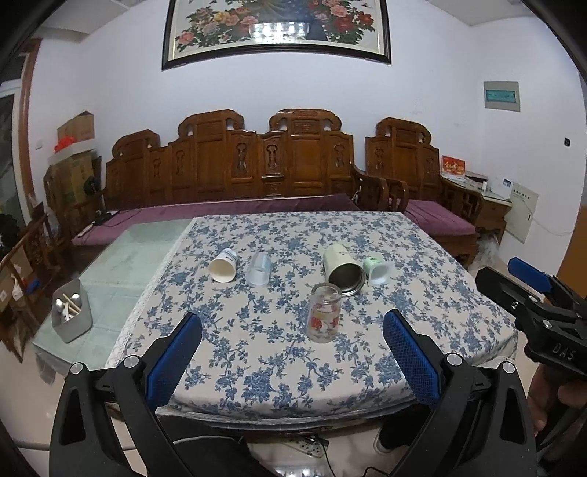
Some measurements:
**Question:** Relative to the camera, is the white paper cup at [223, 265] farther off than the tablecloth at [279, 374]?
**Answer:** Yep.

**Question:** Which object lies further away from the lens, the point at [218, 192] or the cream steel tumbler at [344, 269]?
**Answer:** point at [218, 192]

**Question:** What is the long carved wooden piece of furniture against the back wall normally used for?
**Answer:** Sitting on

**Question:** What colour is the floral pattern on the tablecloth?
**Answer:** The floral pattern is blue on a white background.

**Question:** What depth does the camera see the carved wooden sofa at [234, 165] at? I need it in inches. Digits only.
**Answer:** 59.5

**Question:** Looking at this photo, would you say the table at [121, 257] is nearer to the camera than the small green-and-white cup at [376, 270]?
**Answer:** Nope.

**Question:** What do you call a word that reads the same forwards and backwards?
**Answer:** A palindrome

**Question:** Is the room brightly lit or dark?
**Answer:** The room is brightly lit, and most things in it are easy to see.

